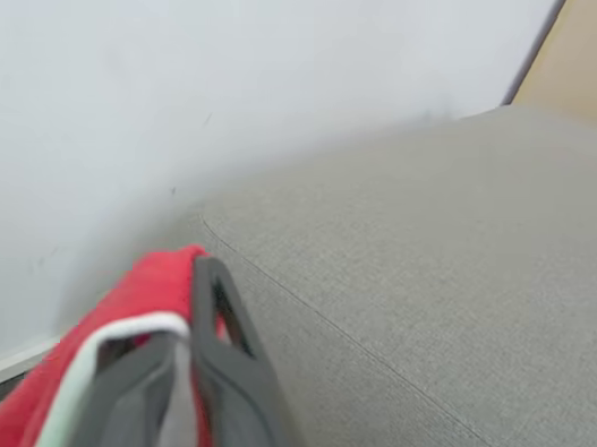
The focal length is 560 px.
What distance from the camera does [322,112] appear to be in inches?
36.89

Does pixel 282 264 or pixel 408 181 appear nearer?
pixel 282 264

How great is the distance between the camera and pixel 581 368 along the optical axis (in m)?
0.505

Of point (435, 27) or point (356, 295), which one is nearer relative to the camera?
point (356, 295)

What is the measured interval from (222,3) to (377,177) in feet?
0.900

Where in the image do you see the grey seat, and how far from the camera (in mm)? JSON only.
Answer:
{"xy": [497, 333], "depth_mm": 515}

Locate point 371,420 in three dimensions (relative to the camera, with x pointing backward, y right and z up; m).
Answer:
(-0.453, 0.055, -0.155)

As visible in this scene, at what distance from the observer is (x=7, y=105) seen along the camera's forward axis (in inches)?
17.84

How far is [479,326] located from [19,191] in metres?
0.444

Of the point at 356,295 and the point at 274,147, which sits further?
the point at 274,147

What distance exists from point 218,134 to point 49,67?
29.4 cm

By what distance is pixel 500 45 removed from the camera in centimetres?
143.0

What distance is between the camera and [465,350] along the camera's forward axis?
0.490m

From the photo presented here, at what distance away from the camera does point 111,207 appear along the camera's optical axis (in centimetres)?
63.9

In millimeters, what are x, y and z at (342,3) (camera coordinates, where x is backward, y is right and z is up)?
(-819, 60, 313)

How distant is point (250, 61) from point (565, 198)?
43.4cm

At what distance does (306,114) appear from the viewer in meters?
0.899

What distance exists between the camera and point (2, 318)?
57.8 cm
